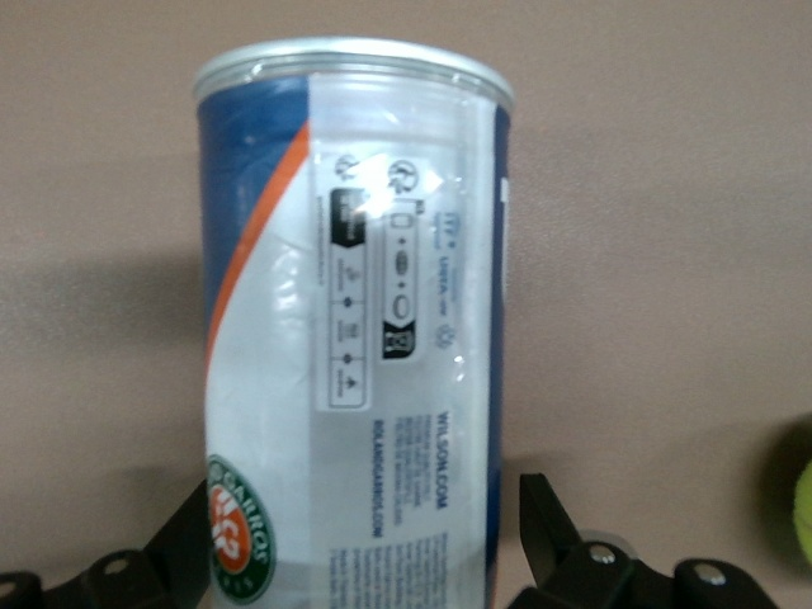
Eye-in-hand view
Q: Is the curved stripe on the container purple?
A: No, it is orange.
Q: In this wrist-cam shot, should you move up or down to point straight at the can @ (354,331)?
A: Up.
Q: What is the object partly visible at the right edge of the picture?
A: It appears to be a yellow-green tennis ball.
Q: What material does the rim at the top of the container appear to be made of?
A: Silver-coloured metal.
